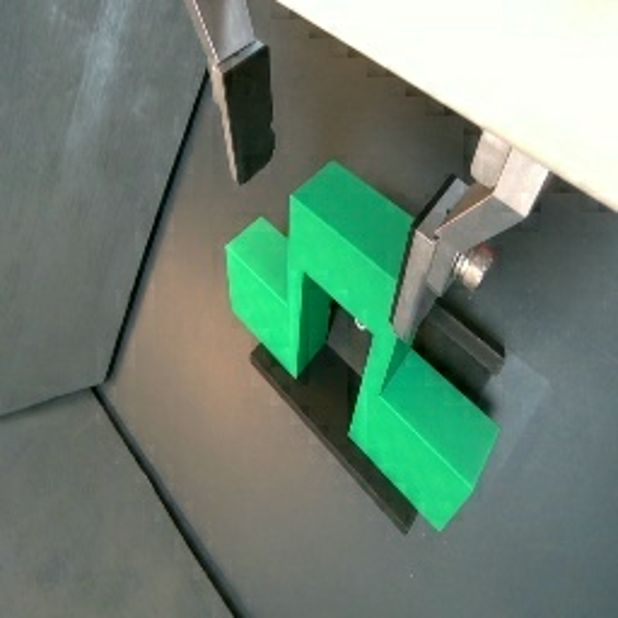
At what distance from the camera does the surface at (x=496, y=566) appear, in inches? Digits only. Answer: 8.2
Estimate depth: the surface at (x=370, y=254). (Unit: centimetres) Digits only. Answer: 14.7
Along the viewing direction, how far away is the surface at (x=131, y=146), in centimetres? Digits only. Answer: 30.5
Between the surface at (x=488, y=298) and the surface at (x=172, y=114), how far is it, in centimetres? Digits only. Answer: 25.7
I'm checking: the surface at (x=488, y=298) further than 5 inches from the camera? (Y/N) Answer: Y
